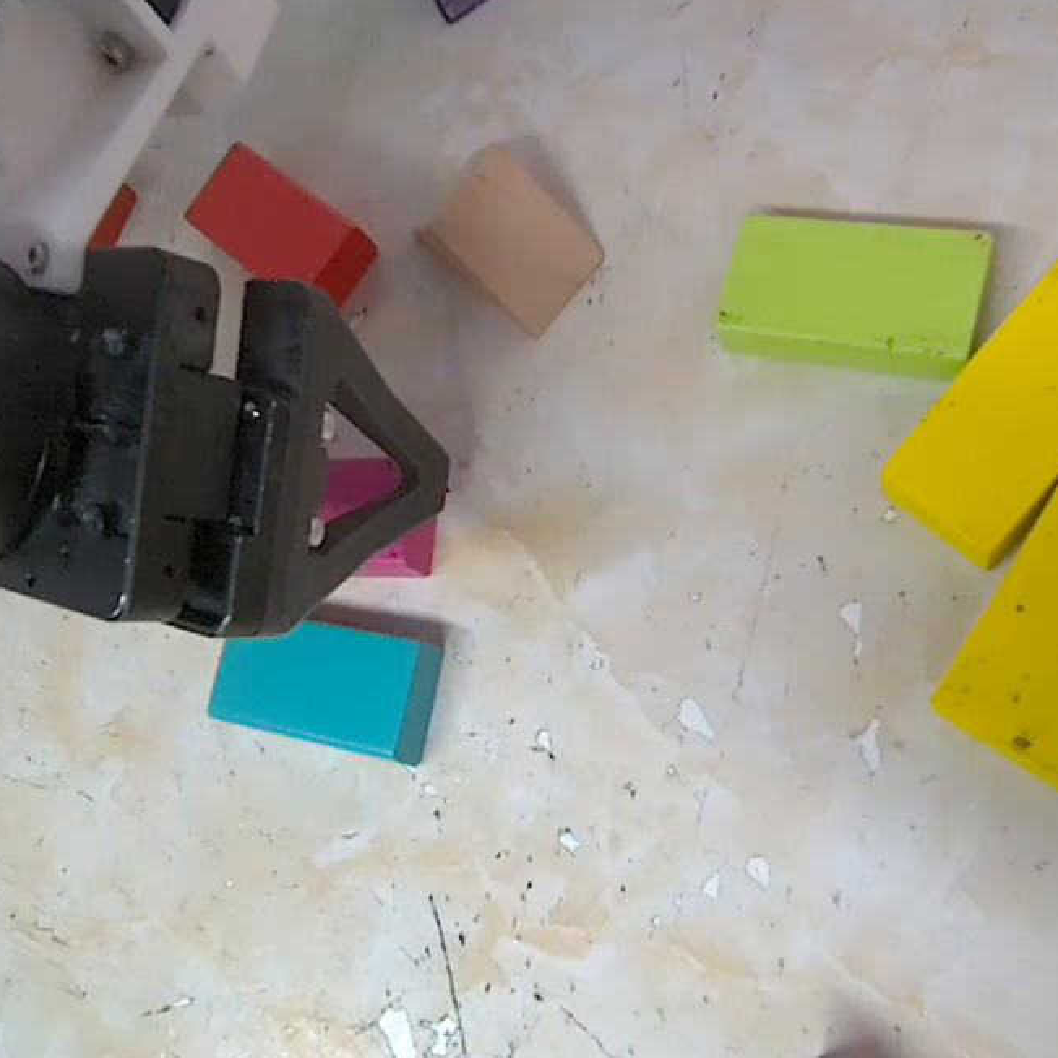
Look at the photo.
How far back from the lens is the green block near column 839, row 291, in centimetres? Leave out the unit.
26.2
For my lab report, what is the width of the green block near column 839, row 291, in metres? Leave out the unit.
0.033
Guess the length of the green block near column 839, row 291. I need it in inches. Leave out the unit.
2.3
